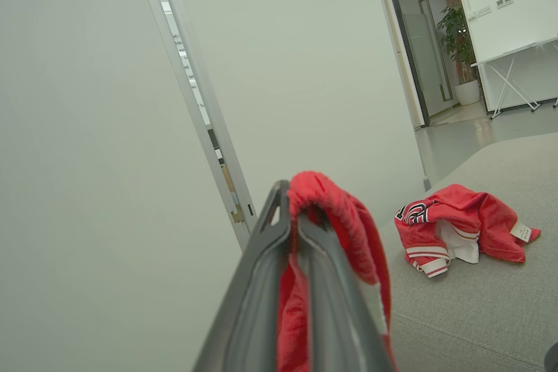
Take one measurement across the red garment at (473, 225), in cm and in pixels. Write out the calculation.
True span: about 18.5 cm
Opposite edges: (400, 237), (517, 218)
Apparent span = sqrt((517 - 400)^2 + (237 - 218)^2) = 119 px
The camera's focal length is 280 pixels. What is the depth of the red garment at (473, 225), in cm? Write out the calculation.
Distance = focal length * true span / apparent span = 280 * 18.5 / 119 = 43.5 cm
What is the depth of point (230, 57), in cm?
81.8
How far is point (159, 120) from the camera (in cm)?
70.0
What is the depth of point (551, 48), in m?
2.816
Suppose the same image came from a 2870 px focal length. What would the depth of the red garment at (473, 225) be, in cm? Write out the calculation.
Distance = focal length * true span / apparent span = 2870 * 18.5 / 119 = 446.2 cm
